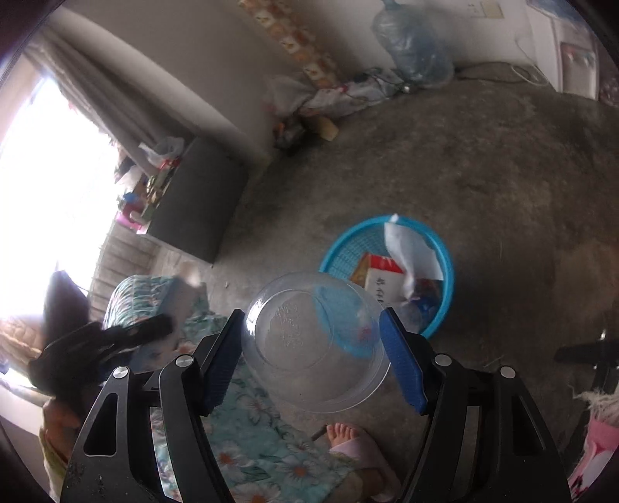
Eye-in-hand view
point 421,156 or point 159,231 farther away: point 159,231
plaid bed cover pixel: no plaid bed cover visible
pixel of the blue basket: 447,271
